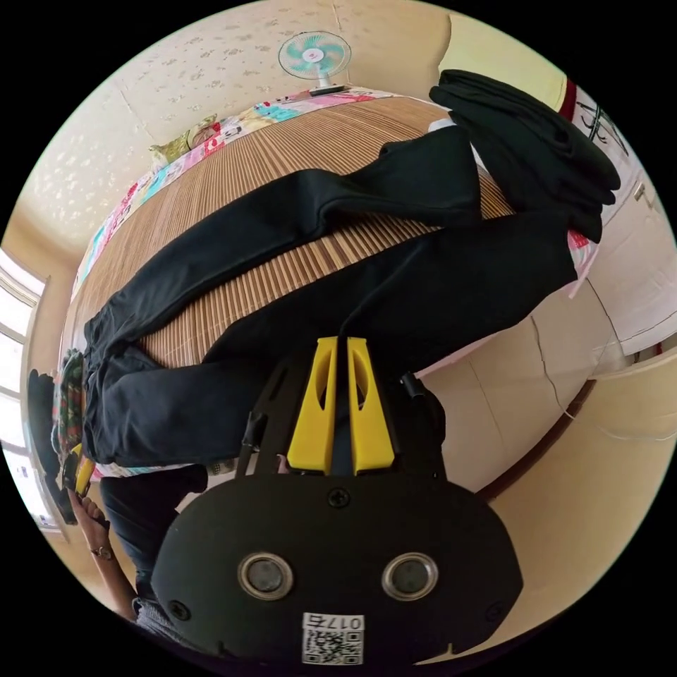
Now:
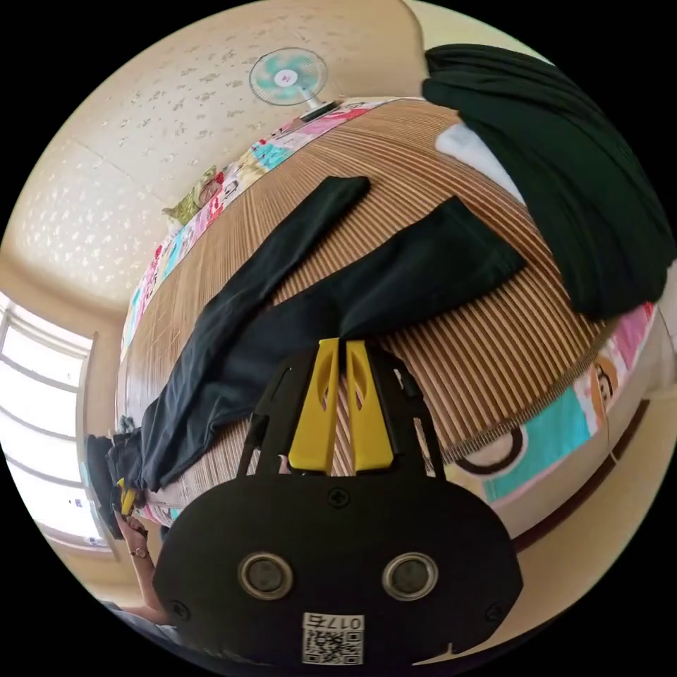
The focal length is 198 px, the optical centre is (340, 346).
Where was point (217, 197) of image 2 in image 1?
[215, 139]
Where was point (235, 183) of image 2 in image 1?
[237, 128]
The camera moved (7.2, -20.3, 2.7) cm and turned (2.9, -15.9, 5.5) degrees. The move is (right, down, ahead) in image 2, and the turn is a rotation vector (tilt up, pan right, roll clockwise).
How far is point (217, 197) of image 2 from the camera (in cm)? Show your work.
Match in image 1: (215, 139)
Lens distortion: too large to triangulate
Depth by eye ~ 71.5 cm
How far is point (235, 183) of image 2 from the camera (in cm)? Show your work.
Match in image 1: (237, 128)
Lens distortion: too large to triangulate
Depth by eye ~ 65.4 cm
